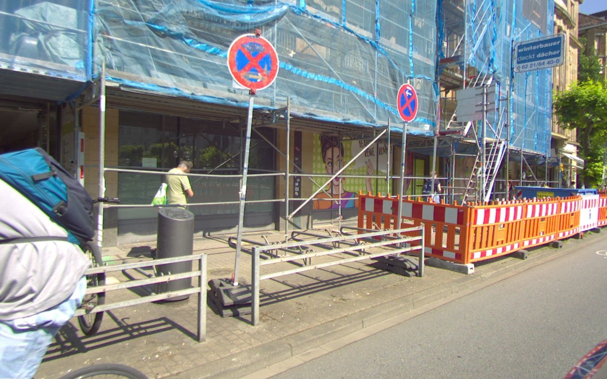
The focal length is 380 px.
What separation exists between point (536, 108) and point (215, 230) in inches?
597

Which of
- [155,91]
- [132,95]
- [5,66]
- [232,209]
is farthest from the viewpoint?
[232,209]

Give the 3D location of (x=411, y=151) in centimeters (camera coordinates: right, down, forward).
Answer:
(402, -135, 1423)

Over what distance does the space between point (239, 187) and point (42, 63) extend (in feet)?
16.7

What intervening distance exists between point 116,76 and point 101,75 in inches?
9.0

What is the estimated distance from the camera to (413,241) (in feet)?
28.4

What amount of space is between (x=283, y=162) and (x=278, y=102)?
2.96 meters

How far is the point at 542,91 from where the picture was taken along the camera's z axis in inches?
681

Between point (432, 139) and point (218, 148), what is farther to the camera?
point (432, 139)

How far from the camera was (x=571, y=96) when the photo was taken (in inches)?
737

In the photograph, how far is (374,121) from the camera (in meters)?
9.04

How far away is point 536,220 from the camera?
8111 millimetres

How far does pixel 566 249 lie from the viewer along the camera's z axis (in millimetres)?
9230

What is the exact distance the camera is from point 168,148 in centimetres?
788

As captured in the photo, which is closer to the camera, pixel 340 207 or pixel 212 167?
pixel 212 167

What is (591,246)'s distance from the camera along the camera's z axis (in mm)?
9625

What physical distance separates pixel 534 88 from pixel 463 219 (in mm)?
13184

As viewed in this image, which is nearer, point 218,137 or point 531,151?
point 218,137

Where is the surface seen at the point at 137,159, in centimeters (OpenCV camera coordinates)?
(-335, -58, 741)

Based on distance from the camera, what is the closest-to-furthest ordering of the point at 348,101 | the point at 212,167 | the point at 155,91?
the point at 155,91
the point at 212,167
the point at 348,101

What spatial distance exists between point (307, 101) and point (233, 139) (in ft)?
7.68

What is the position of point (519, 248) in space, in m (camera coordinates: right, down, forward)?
(4.20, 1.11, 7.63)

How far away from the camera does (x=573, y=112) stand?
18.6 m
